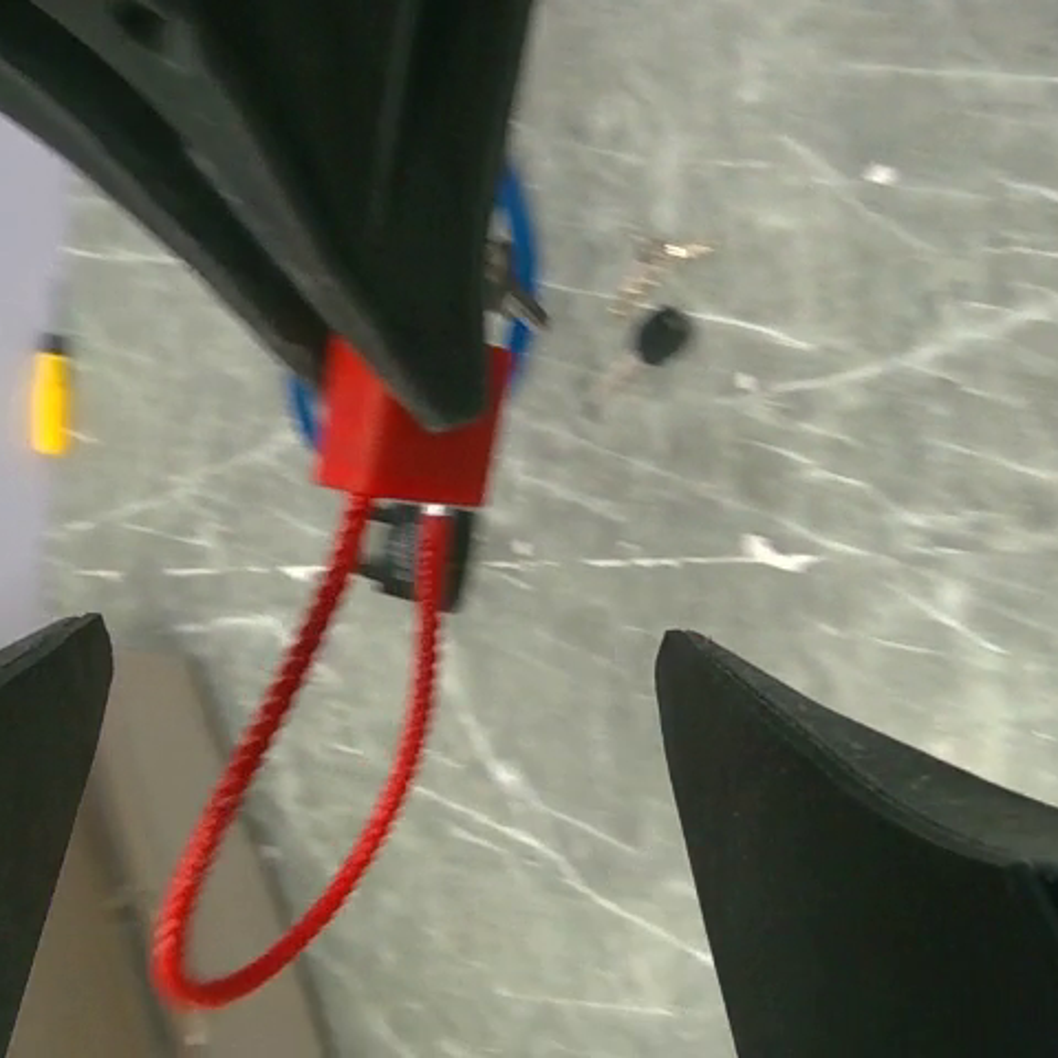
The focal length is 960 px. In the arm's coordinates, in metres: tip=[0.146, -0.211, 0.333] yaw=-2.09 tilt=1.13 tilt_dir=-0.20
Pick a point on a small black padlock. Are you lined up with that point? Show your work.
Small black padlock: pixel (386, 567)
Spot straight below the gripper: (821, 666)
Offset right in the image: about -0.226 m
Offset up in the image: about 0.055 m
Image right, in the arm's axes = (cos(yaw), sin(yaw)) = (cos(-2.09), sin(-2.09)) = (-0.496, -0.868)
Image up, in the arm's axes = (-sin(yaw), cos(yaw)) = (0.868, -0.496)
Move = offset right * image right + offset up * image up = -0.226 * (-0.496, -0.868) + 0.055 * (0.868, -0.496) = (0.160, 0.169) m
Target = tip + move = (0.146, -0.211) + (0.160, 0.169) = (0.306, -0.042) m
Length of the move = sqrt(0.160^2 + 0.169^2) = 0.233 m
Lined up (within 0.02 m)? 0.233 >= 0.02, so no
